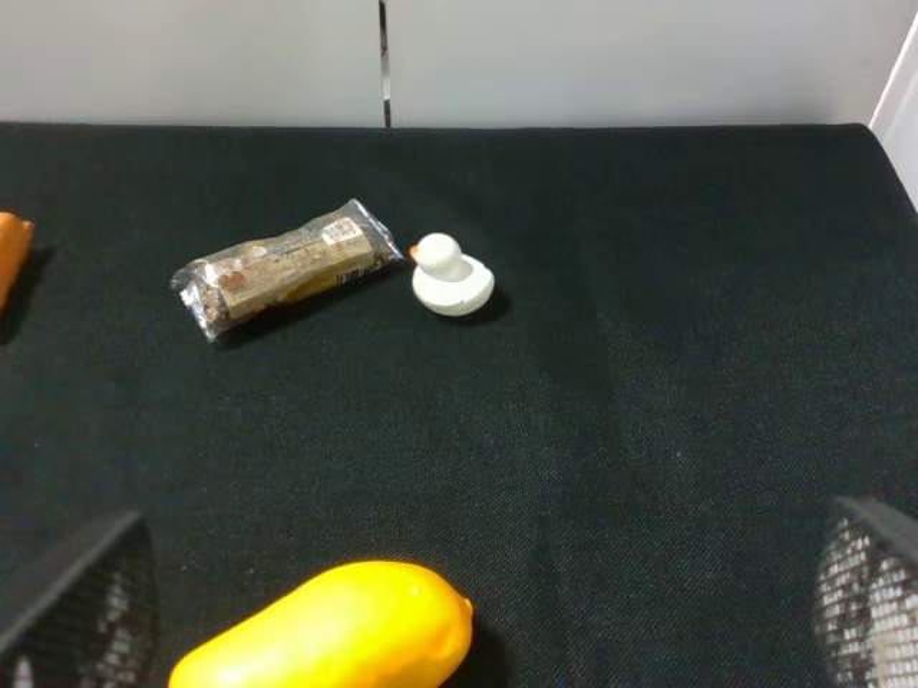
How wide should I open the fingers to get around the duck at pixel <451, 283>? about 5.4 centimetres
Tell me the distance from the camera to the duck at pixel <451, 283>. about 51.8 centimetres
